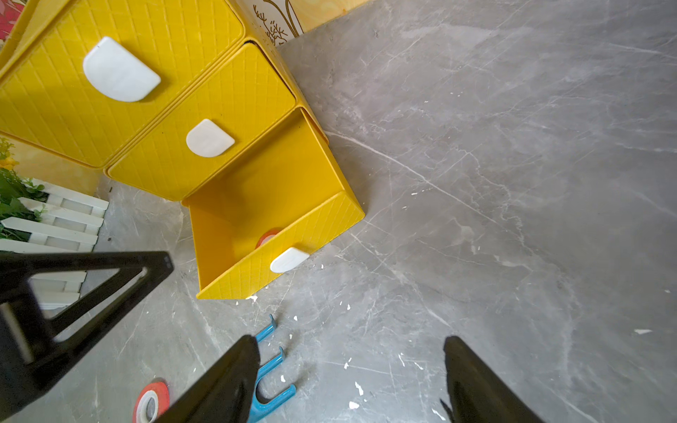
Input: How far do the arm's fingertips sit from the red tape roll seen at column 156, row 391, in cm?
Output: 35.5 centimeters.
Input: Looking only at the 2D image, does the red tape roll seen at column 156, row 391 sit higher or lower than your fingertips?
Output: Lower.
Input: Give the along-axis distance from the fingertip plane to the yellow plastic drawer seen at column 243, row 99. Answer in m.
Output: 0.190 meters.
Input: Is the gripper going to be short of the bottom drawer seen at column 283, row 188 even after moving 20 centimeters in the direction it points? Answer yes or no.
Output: Yes.
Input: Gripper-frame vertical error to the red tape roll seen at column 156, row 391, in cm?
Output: 23.4 centimeters down.
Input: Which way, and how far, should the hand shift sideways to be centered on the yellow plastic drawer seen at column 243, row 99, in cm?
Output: 10.2 centimeters to the left.
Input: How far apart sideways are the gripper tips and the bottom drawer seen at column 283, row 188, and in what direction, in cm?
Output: 8.9 centimeters to the left.
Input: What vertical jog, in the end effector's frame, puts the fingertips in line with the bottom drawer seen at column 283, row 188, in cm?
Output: 3.0 centimeters down.
